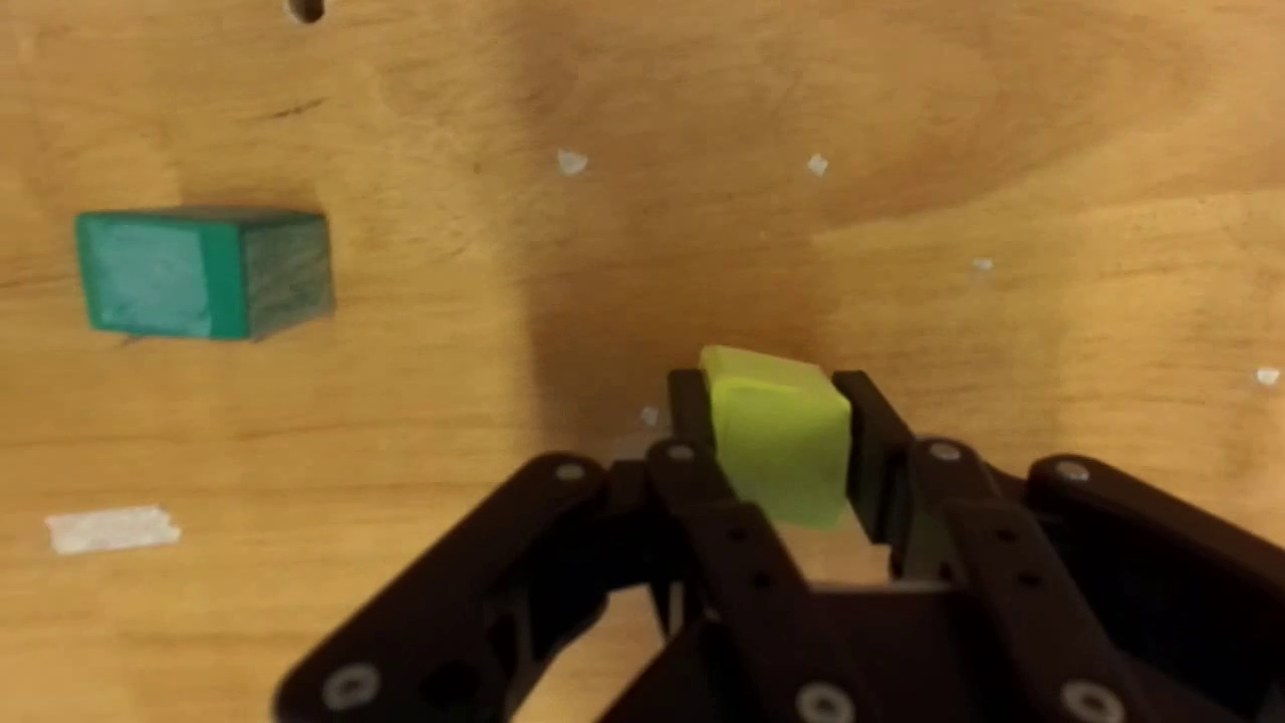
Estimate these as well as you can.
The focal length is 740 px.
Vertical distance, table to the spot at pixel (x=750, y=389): 52 millimetres
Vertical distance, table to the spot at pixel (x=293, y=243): 19 millimetres
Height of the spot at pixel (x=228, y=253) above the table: 40 millimetres
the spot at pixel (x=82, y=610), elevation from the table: 0 millimetres
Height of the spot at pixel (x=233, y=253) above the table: 40 millimetres
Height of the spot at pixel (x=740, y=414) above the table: 53 millimetres
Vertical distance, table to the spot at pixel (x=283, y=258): 24 millimetres
